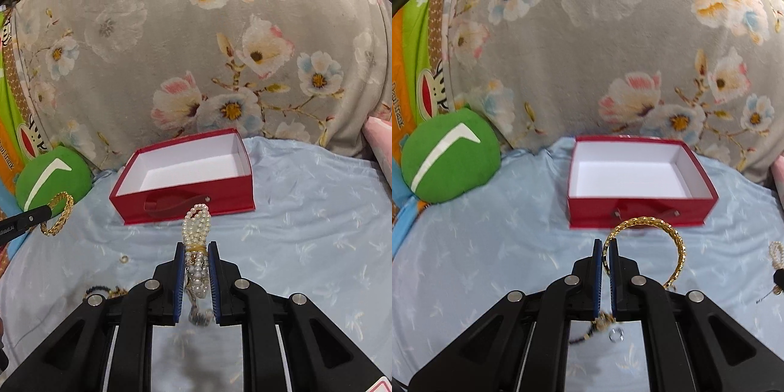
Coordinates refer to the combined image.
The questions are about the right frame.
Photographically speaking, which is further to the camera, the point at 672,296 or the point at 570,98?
the point at 570,98

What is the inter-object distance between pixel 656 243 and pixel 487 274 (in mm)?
346

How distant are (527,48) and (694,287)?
682mm

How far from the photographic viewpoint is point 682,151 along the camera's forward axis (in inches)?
19.82

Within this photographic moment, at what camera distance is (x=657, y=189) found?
18.83 inches

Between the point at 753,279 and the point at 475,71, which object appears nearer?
the point at 753,279

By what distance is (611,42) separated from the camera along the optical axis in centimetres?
34.7

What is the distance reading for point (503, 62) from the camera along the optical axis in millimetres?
387

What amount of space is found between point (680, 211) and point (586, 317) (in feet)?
1.17

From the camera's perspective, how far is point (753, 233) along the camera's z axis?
1.186ft

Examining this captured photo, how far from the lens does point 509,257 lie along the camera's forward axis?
0.33 metres

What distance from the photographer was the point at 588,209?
0.36m

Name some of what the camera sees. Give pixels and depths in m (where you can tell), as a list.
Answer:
- open red box [641, 210]: 0.355 m
- green cushion [451, 155]: 0.427 m
- gold chain bangle [677, 241]
- silver ring [616, 335]

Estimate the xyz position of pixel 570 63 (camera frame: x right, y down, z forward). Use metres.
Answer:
(-0.055, -0.352, 0.402)

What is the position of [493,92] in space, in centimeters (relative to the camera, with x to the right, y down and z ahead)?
(-29.8, -31.4, 45.3)

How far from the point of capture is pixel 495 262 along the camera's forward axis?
315 mm

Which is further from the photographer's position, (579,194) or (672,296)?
(579,194)

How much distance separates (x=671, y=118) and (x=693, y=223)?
13.03 inches
